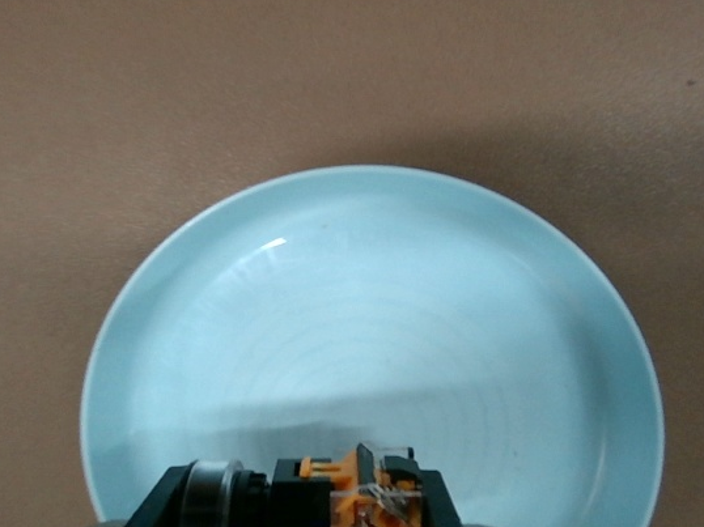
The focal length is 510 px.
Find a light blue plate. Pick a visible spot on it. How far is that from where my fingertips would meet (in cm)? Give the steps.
Where the fingertips would meet: at (303, 507), depth ≈ 16.4 cm
Light blue plate: at (335, 309), depth ≈ 16.3 cm
Forward = object depth - fingertip depth = 16.3 - 16.4 = -0.1 cm
Right of the fingertips ≈ 1.0 cm
Down from the fingertips ≈ -6.4 cm
Straight-line distance = √(forward² + right² + down²) = √((-0.1)² + 1.0² + (-6.4)²) = 6.5 cm
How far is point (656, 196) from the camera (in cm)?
15.8
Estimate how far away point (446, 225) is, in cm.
15.2
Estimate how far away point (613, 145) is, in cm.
15.5
